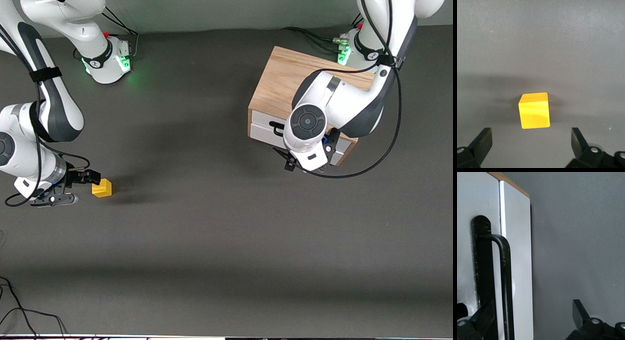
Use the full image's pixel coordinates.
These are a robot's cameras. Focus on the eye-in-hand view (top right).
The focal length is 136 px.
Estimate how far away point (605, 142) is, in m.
0.298
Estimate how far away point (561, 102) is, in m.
0.277
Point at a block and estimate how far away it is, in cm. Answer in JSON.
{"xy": [535, 110], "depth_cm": 22.7}
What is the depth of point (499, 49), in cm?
25.3
